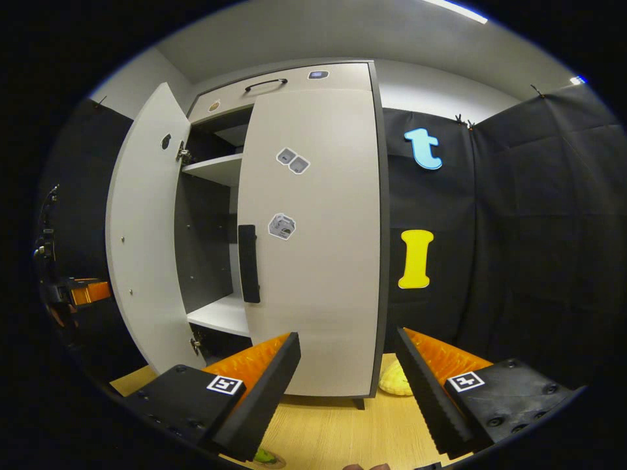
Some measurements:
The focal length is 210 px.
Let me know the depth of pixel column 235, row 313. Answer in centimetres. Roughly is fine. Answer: 54
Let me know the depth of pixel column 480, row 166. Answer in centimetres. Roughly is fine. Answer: 82
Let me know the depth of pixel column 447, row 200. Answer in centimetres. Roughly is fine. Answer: 90
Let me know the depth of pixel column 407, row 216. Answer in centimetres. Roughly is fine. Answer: 92
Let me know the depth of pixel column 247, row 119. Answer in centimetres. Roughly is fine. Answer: 49
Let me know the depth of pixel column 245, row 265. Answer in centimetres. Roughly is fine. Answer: 35
